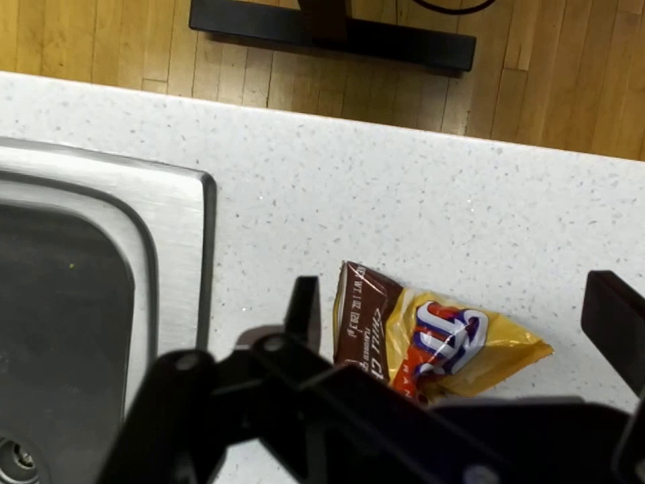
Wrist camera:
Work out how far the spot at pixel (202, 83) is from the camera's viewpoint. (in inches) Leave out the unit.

45.8

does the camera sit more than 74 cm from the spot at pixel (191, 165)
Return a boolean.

False

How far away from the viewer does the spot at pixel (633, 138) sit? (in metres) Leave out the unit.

1.083

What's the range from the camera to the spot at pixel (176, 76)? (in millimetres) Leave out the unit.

1167

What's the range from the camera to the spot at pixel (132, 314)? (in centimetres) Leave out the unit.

32.3

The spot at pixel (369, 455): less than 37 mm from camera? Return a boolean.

False

